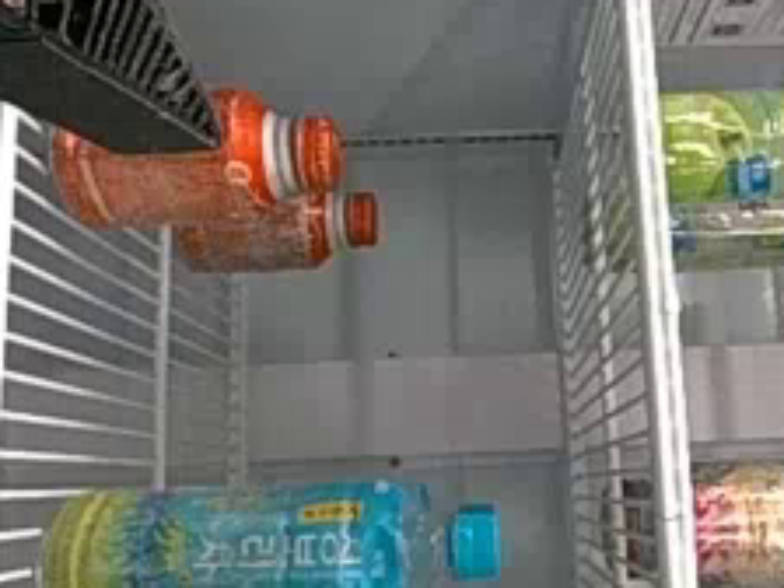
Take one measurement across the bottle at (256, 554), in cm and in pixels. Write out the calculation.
Physical span ≈ 20.9 cm
Endpoints: (42, 563), (497, 546)
Span in pixels = √((497 − 42)² + (563 − 546)²) = 455 px
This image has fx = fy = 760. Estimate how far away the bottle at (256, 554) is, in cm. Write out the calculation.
Distance = focal length × physical span / span in pixels = 760 × 20.9 / 455 = 34.9 cm
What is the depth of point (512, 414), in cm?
65.1
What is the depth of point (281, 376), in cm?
65.3
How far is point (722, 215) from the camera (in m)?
0.504
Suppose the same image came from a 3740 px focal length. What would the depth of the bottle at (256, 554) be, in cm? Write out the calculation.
Distance = focal length × physical span / span in pixels = 3740 × 20.9 / 455 = 171.8 cm
